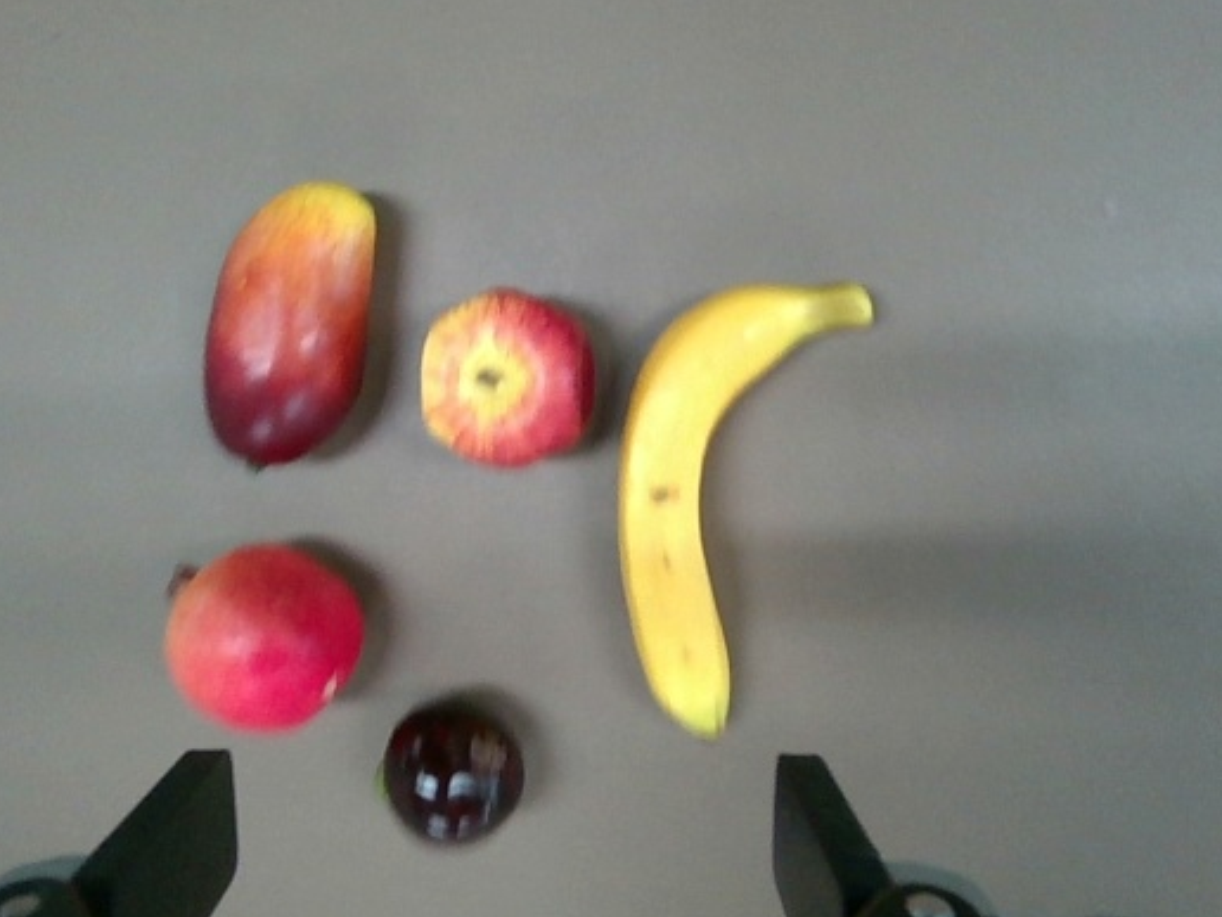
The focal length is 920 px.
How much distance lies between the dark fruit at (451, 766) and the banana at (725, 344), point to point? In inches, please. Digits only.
7.9
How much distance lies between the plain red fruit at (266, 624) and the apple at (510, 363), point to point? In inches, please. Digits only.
5.7
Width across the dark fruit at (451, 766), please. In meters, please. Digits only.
0.058
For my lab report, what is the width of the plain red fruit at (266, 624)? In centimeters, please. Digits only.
7.9
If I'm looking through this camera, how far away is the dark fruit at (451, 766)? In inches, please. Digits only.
14.7
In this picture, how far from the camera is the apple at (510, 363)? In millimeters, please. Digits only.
340
